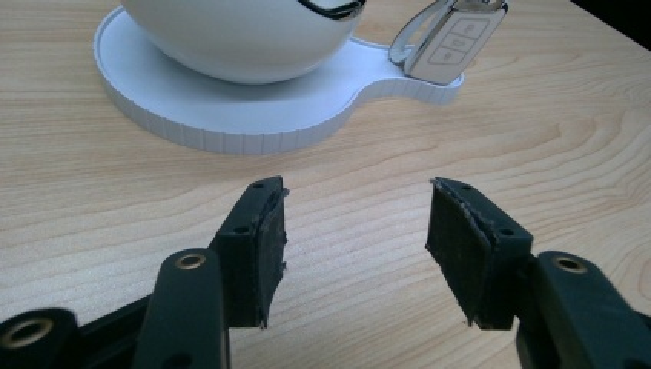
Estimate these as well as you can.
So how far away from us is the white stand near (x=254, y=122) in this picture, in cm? 18.4 cm
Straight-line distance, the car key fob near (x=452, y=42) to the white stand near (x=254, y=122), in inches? 5.6 in
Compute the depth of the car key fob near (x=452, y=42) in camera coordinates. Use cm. 22.0 cm
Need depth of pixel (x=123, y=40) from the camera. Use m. 0.203 m
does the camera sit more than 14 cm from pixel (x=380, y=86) yep
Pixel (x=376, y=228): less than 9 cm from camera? nope
